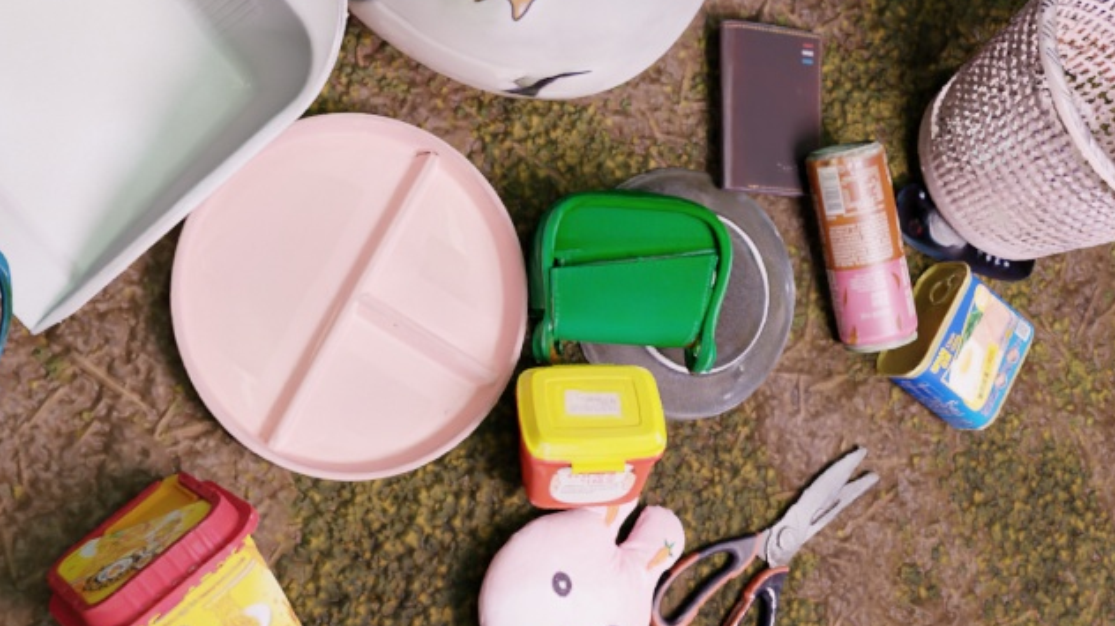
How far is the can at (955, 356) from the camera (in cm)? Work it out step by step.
Opposite edges: (987, 285), (925, 407)
Real size ≈ 10.3 cm
Size in the image = √((987 - 925)² + (407 - 285)²) = 137 px
Focal length ≈ 1620 px
Depth = focal length × real size / size in the image = 1620 × 10.3 / 137 = 121.8 cm
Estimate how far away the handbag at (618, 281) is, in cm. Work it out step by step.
Opposite edges: (529, 277), (729, 277)
Real size ≈ 13.2 cm
Size in the image = 729 - 529 = 200 px
Depth = focal length × real size / size in the image = 1620 × 13.2 / 200 = 106.9 cm
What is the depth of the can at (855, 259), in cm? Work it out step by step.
Opposite edges: (843, 144), (882, 351)
Real size ≈ 15.2 cm
Size in the image = √((882 - 843)² + (351 - 144)²) = 211 px
Depth = focal length × real size / size in the image = 1620 × 15.2 / 211 = 116.7 cm
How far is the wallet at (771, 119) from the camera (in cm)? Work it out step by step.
Opposite edges: (770, 23), (770, 193)
Real size ≈ 12.3 cm
Size in the image = 193 - 23 = 170 px
Depth = focal length × real size / size in the image = 1620 × 12.3 / 170 = 117.2 cm
